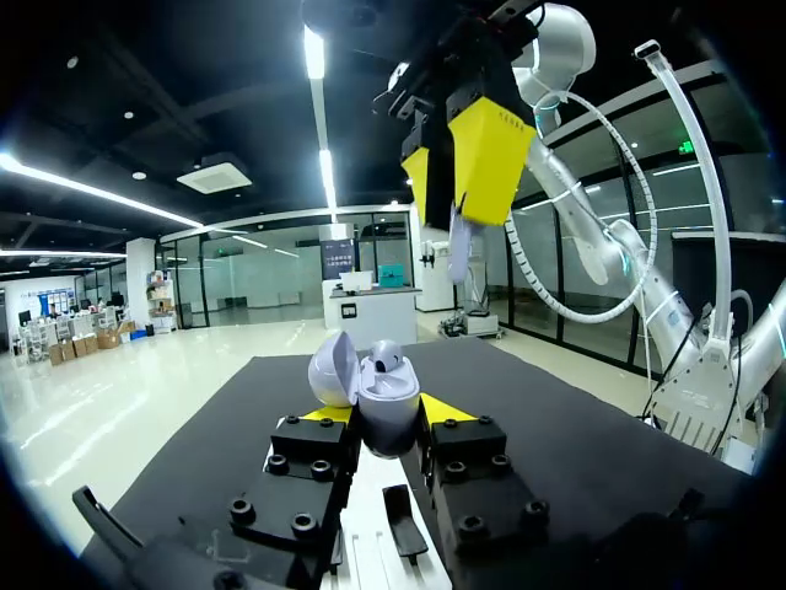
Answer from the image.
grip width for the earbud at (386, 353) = 14 millimetres
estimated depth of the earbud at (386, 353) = 113 millimetres
